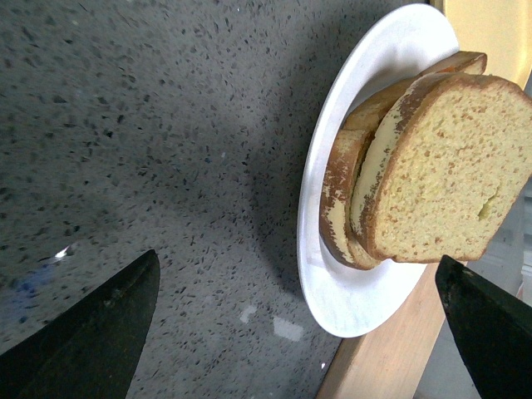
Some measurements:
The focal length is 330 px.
**Sharing only one half of the picture, left or right, which half would mostly leave out the plate at pixel (350, 301)?**
left

**The plate at pixel (350, 301) would linger in the frame longest under a pan in which direction, left or right?**
right

